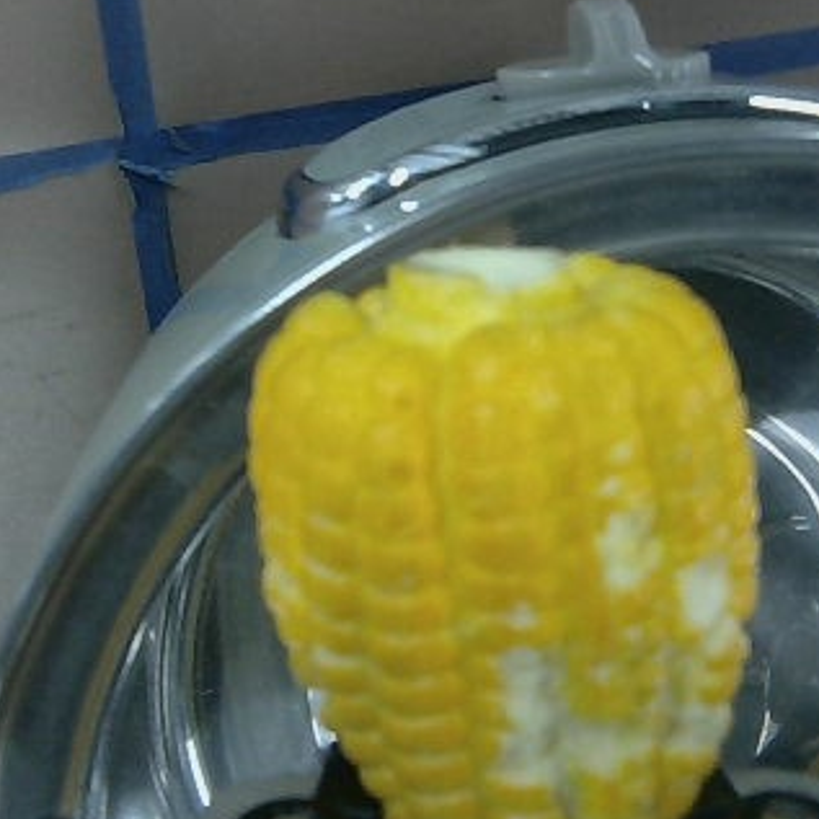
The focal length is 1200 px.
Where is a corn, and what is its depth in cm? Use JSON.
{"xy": [502, 463], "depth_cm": 10.5}
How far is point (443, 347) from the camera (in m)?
0.113
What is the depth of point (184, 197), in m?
0.296
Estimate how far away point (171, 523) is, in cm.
17.6
